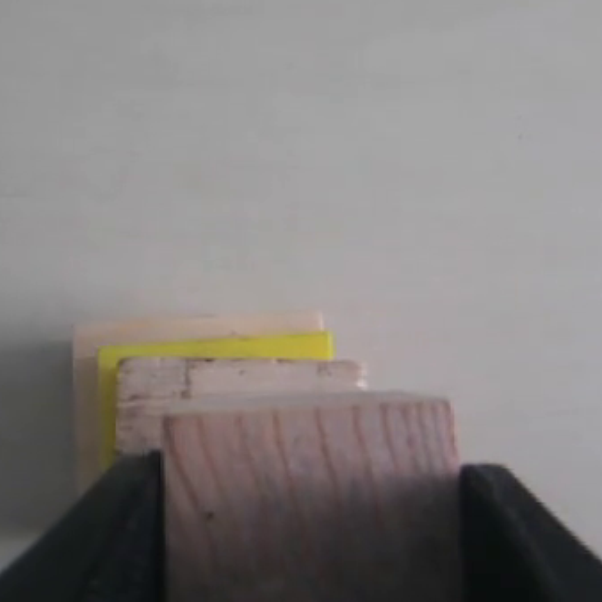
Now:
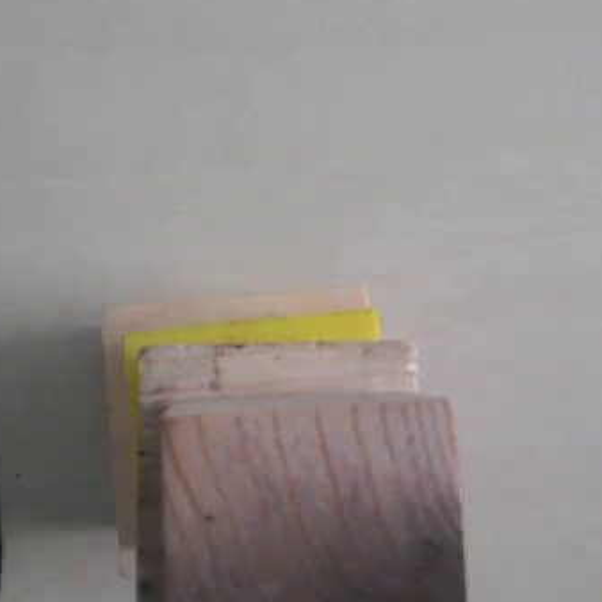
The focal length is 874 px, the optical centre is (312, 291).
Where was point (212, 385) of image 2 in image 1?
[183, 395]
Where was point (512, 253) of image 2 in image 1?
[458, 285]
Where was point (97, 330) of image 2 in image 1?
[65, 344]
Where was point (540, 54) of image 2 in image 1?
[489, 101]
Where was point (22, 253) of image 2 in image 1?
out of view
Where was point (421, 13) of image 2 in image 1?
[380, 58]
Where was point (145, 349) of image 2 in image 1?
[124, 360]
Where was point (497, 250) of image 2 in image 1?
[444, 281]
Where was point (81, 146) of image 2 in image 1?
[54, 169]
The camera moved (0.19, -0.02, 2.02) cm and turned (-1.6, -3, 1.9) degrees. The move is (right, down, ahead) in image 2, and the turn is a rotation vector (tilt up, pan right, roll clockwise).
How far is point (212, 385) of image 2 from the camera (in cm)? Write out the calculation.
Match in image 1: (183, 395)
Lens distortion: small
Corrected for the turn = (183, 395) rotated by (1.6, 3, -1.9) degrees = (233, 373)
Disparity in x = 233 - 212 = 21 px
Pixels from centre = 233 - 312 = -79 px
Depth = (focal length * move right - pixels from centre * move ahead) / disparity = (874 * 0.19 - (-79) * 2.02) / 21 = (166.06 - (-159.58)) / 21 = 325.64 / 21 = 15.5 cm
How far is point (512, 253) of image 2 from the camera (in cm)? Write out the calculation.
Match in image 1: (458, 285)
Lens distortion: small
Corrected for the turn = (458, 285) rotated by (1.6, 3, -1.9) degrees = (505, 255)
Disparity in x = 505 - 512 = -7 px, too small to triangulate
Estimated depth: about 35.7 cm
